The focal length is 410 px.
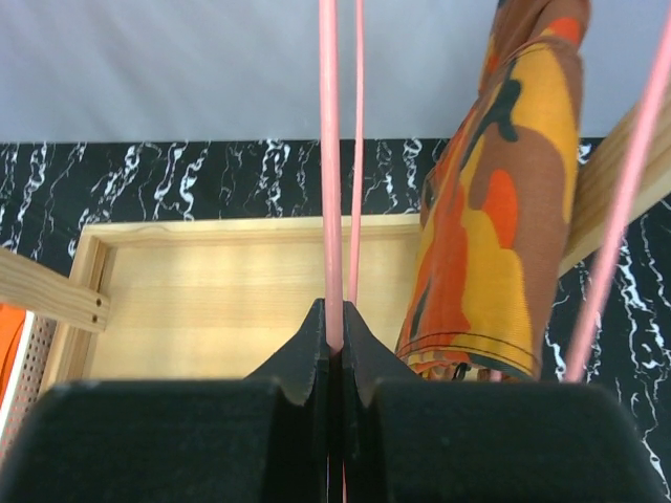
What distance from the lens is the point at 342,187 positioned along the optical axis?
24.41 inches

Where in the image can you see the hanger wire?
(330, 157)

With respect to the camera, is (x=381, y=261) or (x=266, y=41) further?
(x=381, y=261)

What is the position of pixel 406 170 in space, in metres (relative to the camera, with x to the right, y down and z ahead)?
(0.101, -0.130, 0.624)

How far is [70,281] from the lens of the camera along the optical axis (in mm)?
490

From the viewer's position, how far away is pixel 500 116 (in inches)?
9.29

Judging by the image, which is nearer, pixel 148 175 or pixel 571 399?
pixel 571 399

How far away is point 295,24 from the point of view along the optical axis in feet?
1.511

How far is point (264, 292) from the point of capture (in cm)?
55.7

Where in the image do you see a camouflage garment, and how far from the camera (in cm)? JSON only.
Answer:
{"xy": [493, 231], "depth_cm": 20.3}

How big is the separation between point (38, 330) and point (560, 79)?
59.0cm

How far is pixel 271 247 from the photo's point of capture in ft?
1.907

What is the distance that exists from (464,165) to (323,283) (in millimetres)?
329

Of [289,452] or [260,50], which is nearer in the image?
[289,452]

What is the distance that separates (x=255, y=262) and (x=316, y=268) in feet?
0.284

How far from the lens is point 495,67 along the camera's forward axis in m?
0.301

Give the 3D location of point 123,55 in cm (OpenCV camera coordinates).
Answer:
(-27.2, -25.3, 51.0)

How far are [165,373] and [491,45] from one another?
510 millimetres

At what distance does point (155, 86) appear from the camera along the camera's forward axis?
560 mm
